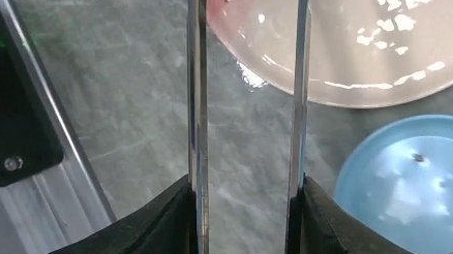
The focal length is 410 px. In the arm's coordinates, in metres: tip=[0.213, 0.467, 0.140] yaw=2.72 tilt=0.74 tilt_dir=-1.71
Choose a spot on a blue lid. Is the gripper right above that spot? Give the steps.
Blue lid: pixel (443, 185)
Where the gripper would land: (301, 131)
Offset right in the picture ≈ 0.088 m
Offset up in the picture ≈ -0.027 m
Picture right, in the arm's axes = (cos(yaw), sin(yaw)) = (cos(2.72), sin(2.72)) = (-0.912, 0.409)
Picture up, in the arm's axes = (-sin(yaw), cos(yaw)) = (-0.409, -0.912)
Move = offset right · picture right + offset up · picture up = 0.088 · (-0.912, 0.409) + (-0.027) · (-0.409, -0.912) = (-0.069, 0.061) m
New position = tip + move = (0.213, 0.467) + (-0.069, 0.061) = (0.144, 0.528) m
Distance to move = √((-0.069)² + 0.061²) = 0.092 m
Lined up (within 0.02 m)? 0.092 ≥ 0.02, so no
